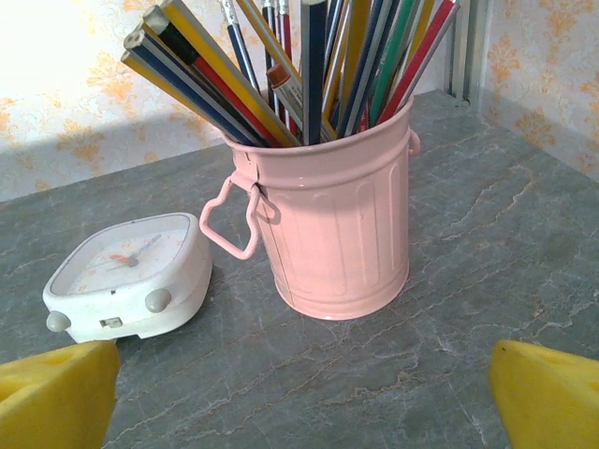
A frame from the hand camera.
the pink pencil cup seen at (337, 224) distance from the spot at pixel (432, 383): 3.6 in
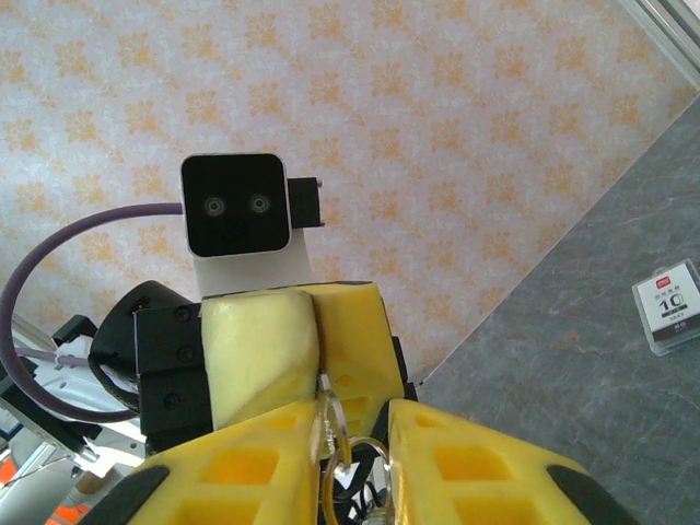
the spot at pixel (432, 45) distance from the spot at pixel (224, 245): 23.1 in
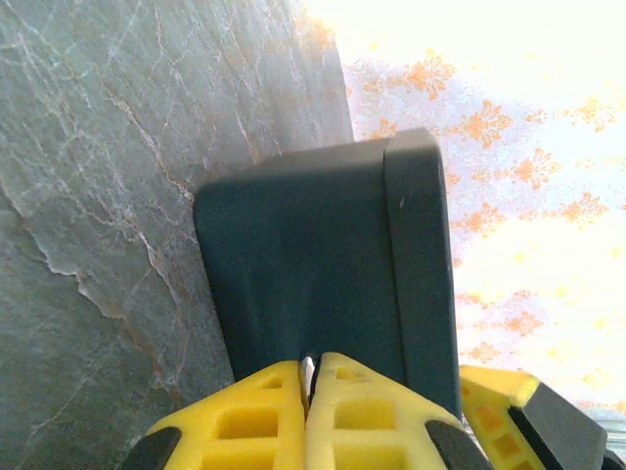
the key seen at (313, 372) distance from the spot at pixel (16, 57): 3.3 in
